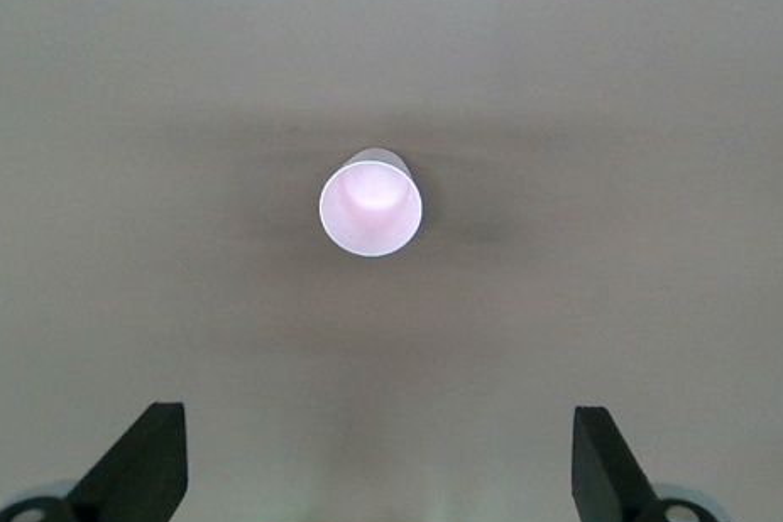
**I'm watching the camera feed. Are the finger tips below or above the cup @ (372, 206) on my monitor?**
The finger tips appear below the cup @ (372, 206) in the photo.

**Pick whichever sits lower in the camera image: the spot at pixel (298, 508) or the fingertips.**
In the camera image, the spot at pixel (298, 508) appears lower than the fingertips.

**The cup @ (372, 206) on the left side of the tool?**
yep

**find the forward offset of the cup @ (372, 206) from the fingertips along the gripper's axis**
I'd say 38.6 cm.

